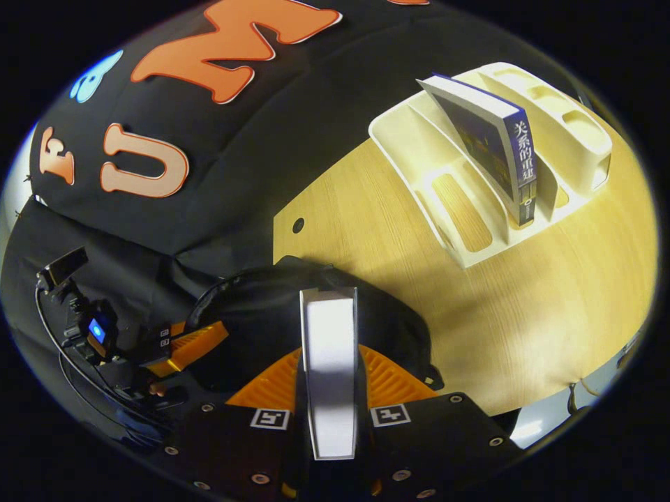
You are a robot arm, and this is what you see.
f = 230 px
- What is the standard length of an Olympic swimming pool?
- An Olympic swimming pool is 50 metres long.
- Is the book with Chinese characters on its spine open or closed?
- The book is closed.
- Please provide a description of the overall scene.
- A gripper with orange fingers holds a pale, narrow object above a table, on which a cream compartmented rack contains a book with Chinese characters on its spine. Black fabric decorated with large orange letters covers the area behind the table, and further equipment with cables is visible at the left.
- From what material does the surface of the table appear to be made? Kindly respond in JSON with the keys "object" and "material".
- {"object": "table surface", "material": "wood or wood-effect laminate"}
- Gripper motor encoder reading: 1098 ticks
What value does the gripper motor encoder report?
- 1098 ticks
- How far does the cream bookshelf near (432, 153) lie from the point of view of this shot (inches)?
- I'd estimate 13.4 in.
- Is it more than 8.4 in from the camera to the surface at (467, 277)?
- Yes.
